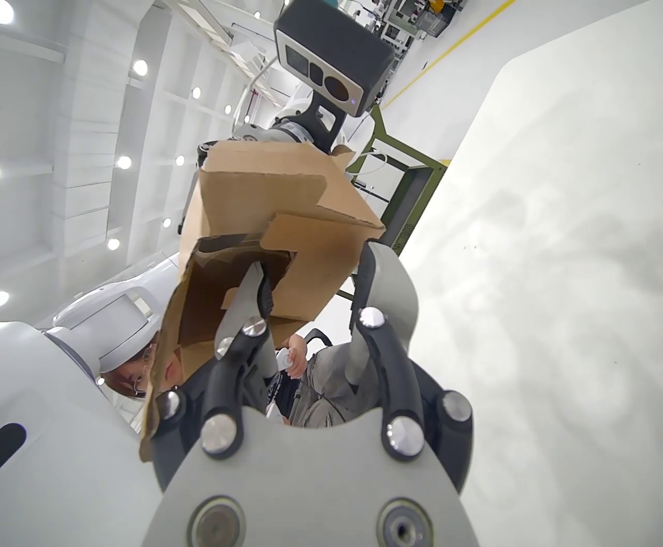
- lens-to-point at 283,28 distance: 5.2 in.
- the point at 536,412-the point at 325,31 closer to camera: The point at 325,31.
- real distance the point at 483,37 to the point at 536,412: 121.3 in.
